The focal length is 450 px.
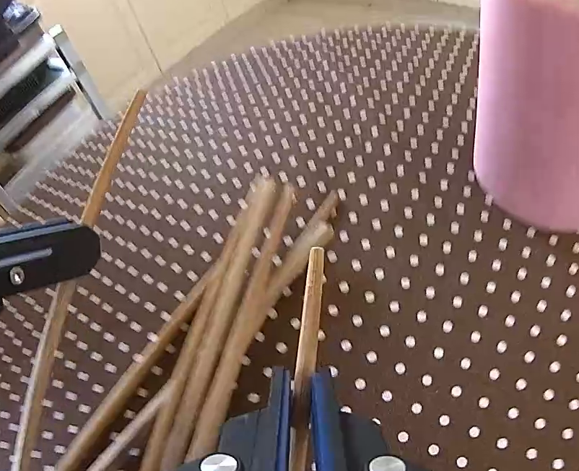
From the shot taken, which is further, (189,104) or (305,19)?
(305,19)

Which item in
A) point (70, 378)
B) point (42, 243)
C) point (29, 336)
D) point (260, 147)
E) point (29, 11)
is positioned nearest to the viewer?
point (42, 243)

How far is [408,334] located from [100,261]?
0.16 metres

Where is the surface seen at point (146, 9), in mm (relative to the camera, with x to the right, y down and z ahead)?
(-525, -844, 1448)

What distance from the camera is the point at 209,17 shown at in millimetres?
1705

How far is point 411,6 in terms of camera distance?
5.470 feet

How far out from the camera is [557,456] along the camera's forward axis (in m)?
0.12

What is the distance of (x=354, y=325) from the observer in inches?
6.81

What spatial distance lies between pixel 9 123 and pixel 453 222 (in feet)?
2.64

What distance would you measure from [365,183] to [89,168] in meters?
0.19

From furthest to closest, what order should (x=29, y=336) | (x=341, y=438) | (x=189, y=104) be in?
1. (x=189, y=104)
2. (x=29, y=336)
3. (x=341, y=438)

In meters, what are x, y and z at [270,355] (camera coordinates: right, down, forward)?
(-0.008, 0.047, 0.171)

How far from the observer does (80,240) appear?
0.13 m

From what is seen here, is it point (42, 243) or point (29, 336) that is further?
point (29, 336)

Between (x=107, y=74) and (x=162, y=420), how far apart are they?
1560 millimetres

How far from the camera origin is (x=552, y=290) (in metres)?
0.16

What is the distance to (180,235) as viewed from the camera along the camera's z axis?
22.2 cm

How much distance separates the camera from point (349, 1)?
1816 millimetres

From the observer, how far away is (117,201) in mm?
254

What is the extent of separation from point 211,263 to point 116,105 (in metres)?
1.52

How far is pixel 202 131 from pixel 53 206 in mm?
111

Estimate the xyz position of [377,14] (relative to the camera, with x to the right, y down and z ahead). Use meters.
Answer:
(0.363, -0.932, 1.683)

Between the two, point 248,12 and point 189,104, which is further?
point 248,12
